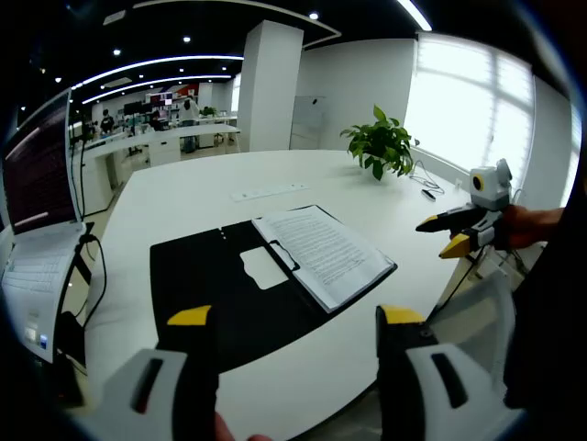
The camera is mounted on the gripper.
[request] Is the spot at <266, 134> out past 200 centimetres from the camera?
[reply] yes
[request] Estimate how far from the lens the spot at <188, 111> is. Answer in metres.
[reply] 3.412 metres.
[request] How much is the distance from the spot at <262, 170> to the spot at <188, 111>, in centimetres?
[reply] 411.5 centimetres or so.
